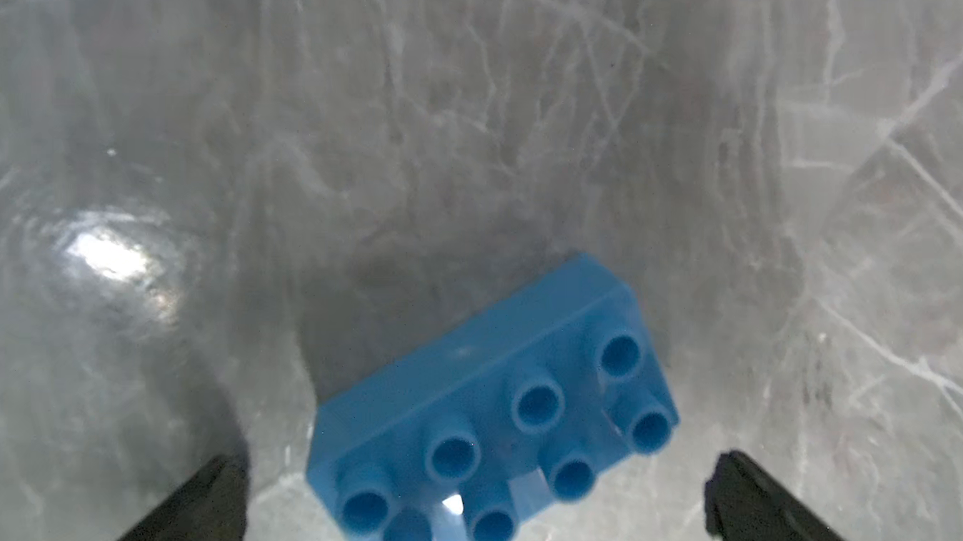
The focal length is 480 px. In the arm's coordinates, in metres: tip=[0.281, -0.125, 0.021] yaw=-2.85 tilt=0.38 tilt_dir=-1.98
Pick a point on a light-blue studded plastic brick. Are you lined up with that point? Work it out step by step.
Light-blue studded plastic brick: at (484, 431)
Where the gripper would land: (488, 475)
Offset right in the picture ≈ -0.001 m
Offset up in the picture ≈ 0.013 m
Picture right, in the arm's axes = (cos(yaw), sin(yaw)) = (cos(-2.85), sin(-2.85)) = (-0.958, -0.287)
Picture up, in the arm's axes = (-sin(yaw), cos(yaw)) = (0.287, -0.958)
Move = offset right × picture right + offset up × picture up = -0.001 × (-0.958, -0.287) + 0.013 × (0.287, -0.958) = (0.005, -0.012) m
Target = tip + move = (0.281, -0.125) + (0.005, -0.012) = (0.286, -0.137) m
Length of the move = √(0.005² + (-0.012)²) = 0.013 m
Lined up (within 0.02 m)? 0.013 < 0.02, so yes
